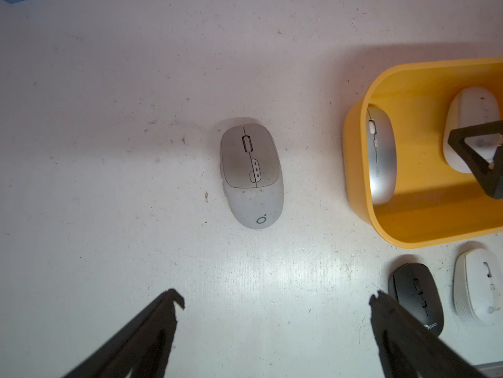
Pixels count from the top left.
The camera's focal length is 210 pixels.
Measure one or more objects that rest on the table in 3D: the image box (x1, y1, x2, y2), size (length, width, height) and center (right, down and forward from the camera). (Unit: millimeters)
- gray computer mouse: [220, 123, 284, 229], [103, 59, 37], [1, -12, 228] mm

